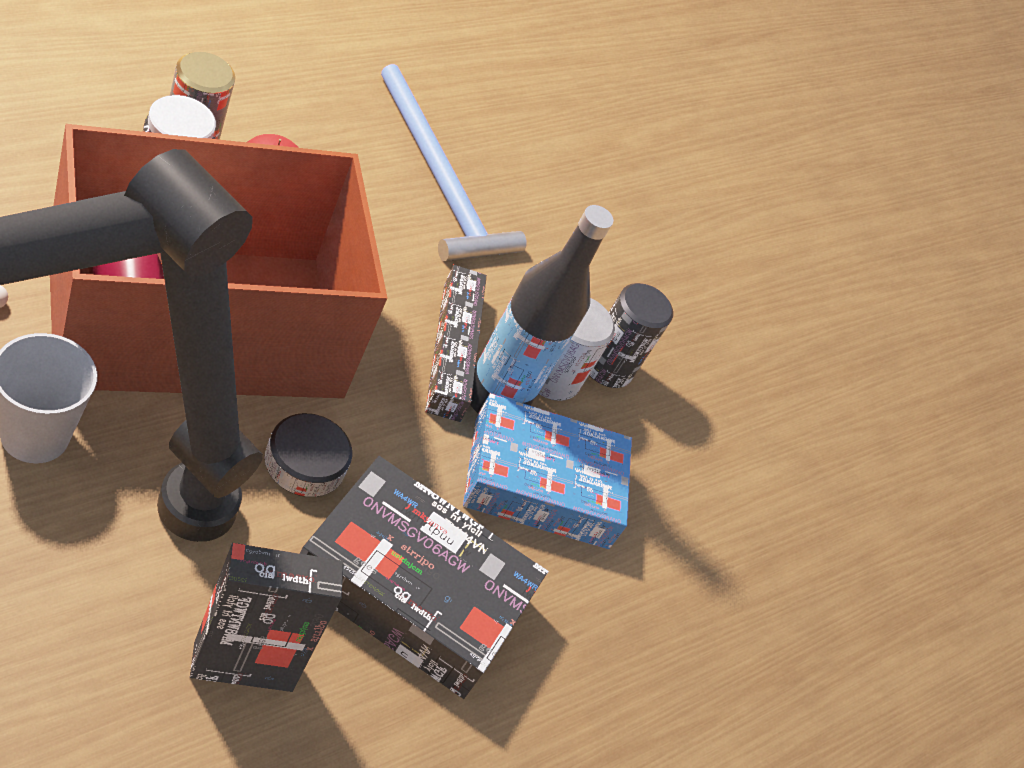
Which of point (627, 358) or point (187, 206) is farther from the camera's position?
point (627, 358)

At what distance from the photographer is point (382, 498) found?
4.576ft

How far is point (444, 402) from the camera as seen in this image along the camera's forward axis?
1541mm

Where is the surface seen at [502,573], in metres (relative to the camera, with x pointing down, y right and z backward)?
(0.186, -0.009, -1.390)

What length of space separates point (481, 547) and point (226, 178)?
47.5 centimetres

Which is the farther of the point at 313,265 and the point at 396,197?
the point at 396,197

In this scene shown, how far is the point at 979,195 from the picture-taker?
2198 mm

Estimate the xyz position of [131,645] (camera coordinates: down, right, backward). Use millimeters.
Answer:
(236, -343, -1277)

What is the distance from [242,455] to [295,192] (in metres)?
0.372

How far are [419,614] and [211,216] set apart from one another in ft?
1.753

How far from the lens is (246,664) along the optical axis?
4.131 ft

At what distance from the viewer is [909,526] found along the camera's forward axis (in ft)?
5.608

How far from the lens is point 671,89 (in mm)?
2085

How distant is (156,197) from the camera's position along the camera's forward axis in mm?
926

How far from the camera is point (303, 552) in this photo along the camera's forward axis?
1.336 metres

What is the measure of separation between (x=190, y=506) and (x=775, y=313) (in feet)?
2.812
